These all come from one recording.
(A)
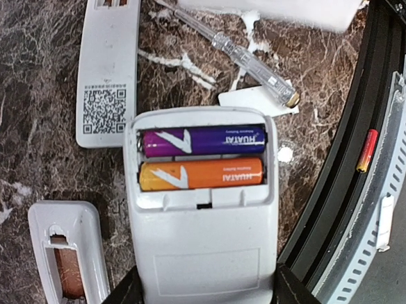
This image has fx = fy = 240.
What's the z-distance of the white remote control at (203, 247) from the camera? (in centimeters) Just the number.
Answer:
7.6
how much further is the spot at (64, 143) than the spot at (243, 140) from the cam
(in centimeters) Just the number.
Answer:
6.0
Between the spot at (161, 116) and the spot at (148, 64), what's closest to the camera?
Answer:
spot at (161, 116)
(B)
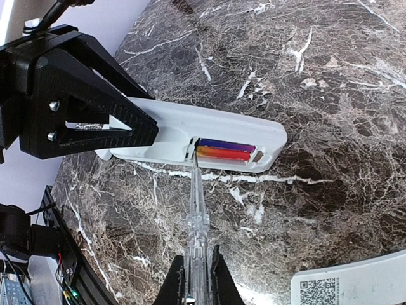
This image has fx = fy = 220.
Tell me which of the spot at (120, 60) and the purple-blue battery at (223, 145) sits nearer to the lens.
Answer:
purple-blue battery at (223, 145)
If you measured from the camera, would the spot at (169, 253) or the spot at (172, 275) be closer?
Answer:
spot at (172, 275)
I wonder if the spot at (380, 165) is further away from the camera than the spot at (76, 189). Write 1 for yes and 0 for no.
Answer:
0
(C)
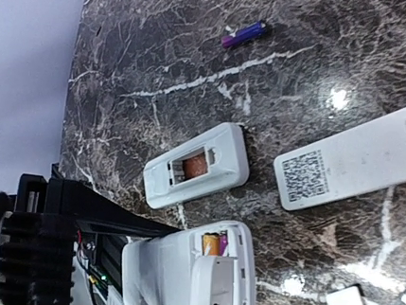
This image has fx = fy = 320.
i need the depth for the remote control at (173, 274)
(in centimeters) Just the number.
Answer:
18.1
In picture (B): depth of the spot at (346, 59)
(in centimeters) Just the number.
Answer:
16.9
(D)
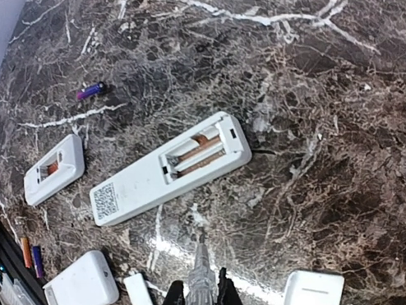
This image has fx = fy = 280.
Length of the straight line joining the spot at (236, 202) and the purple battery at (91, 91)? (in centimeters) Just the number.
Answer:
20.0
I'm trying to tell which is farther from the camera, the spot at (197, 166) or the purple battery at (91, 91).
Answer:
purple battery at (91, 91)
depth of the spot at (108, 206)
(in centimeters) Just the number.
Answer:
22.5
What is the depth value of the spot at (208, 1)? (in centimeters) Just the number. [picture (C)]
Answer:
29.0
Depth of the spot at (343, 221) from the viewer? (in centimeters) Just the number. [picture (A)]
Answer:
18.6
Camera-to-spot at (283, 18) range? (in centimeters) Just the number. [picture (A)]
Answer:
17.4
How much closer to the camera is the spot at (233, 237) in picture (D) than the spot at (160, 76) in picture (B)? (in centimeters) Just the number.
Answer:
14.7
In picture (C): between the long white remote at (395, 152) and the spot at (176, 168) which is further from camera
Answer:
spot at (176, 168)
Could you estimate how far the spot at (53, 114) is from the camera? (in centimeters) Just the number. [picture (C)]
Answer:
64.5
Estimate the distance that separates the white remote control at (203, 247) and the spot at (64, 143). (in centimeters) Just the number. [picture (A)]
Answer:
11.7
